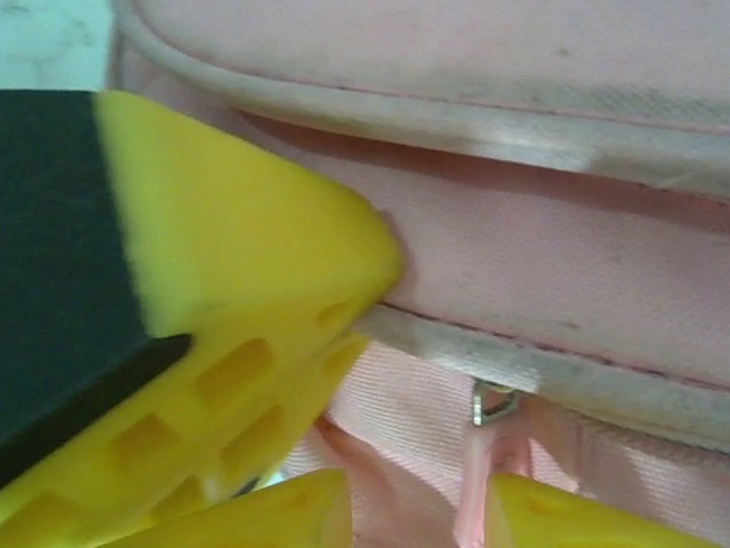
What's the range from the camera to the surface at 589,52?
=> about 2.9 inches
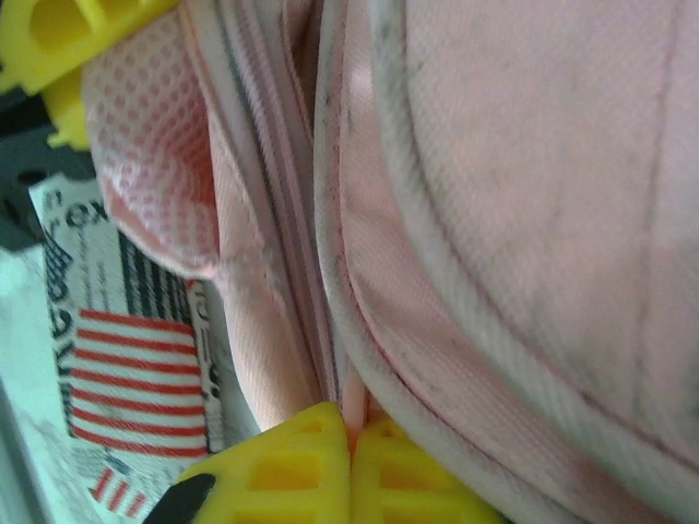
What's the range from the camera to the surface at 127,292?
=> about 6.6 inches
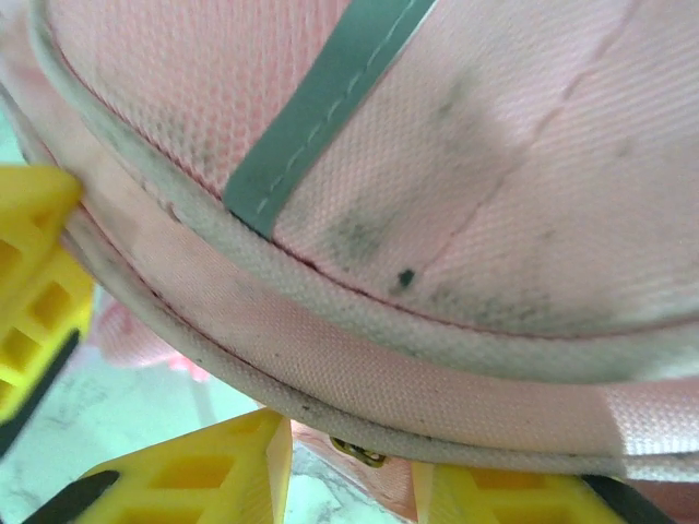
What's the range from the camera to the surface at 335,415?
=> about 2.9 inches
